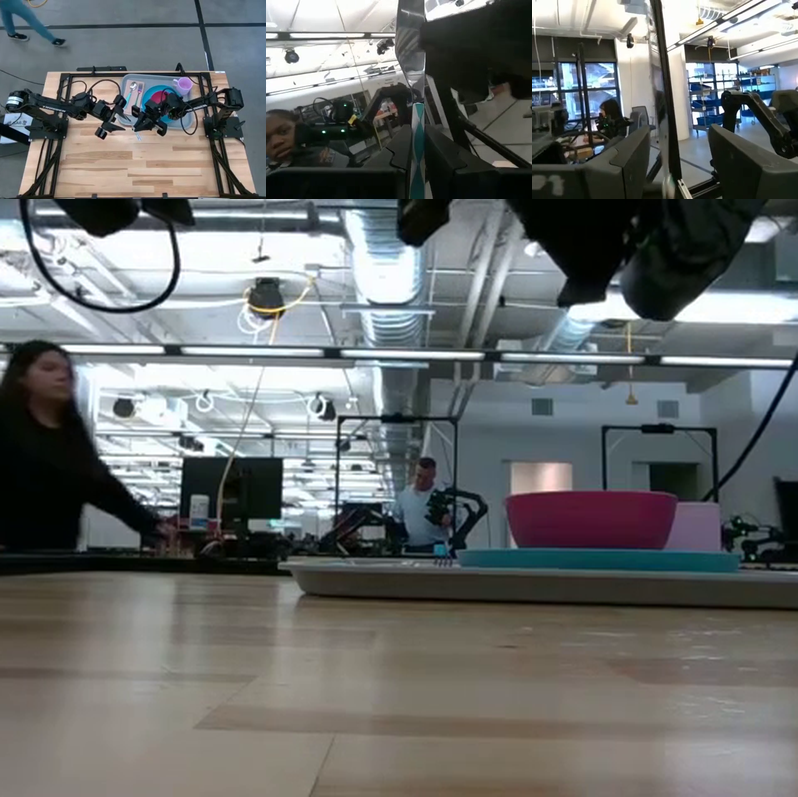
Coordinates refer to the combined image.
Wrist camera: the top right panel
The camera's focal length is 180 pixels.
The distance between the lens and the surface at (746,56) is 4.98 meters.
The distance between the lens and the surface at (603,9) is 3.11 meters.
The distance between the lens and the surface at (699,113) is 4.48 meters.
